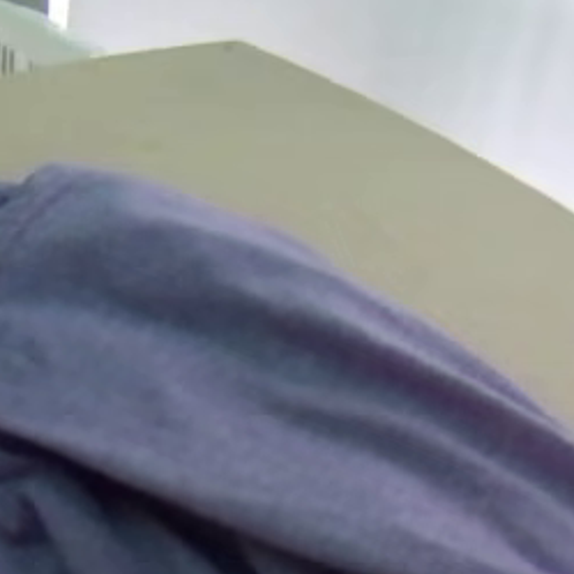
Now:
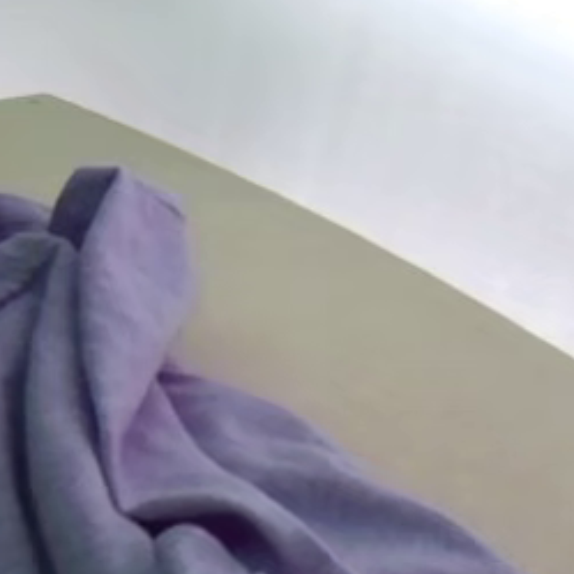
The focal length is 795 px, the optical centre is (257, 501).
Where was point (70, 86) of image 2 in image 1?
[258, 31]
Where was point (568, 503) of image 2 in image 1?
out of view
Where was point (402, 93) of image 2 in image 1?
out of view
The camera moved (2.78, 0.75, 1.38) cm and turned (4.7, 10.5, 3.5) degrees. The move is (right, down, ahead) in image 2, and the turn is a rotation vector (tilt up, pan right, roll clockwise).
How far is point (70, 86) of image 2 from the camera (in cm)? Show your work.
Match in image 1: (258, 31)
Lens distortion: too large to triangulate
Depth by eye ≈ 61.9 cm
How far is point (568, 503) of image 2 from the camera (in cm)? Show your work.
Match in image 1: out of view, so can't triangulate
Depth by eye ≈ 29.0 cm
